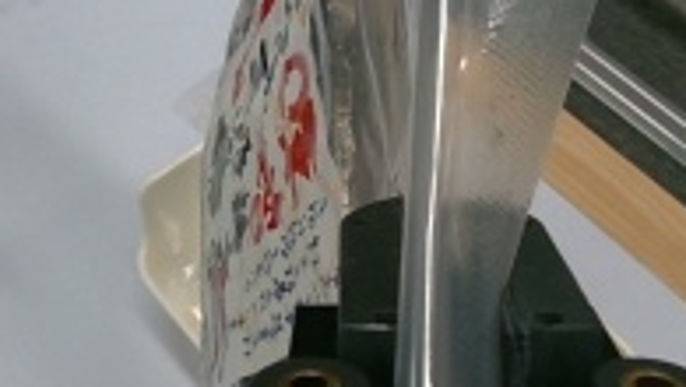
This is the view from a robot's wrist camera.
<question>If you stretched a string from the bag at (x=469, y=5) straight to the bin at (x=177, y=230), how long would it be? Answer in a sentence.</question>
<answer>A string stretched from the bag at (x=469, y=5) to the bin at (x=177, y=230) would measure 13.4 inches.</answer>
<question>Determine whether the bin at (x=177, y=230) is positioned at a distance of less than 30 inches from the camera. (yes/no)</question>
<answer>yes</answer>
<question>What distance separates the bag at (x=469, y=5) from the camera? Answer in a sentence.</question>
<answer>Relative to the camera, the bag at (x=469, y=5) sits at a depth of 3.6 inches.</answer>
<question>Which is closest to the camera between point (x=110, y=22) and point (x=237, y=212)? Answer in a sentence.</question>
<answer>Between point (x=110, y=22) and point (x=237, y=212), the one closer to the camera is point (x=237, y=212).</answer>
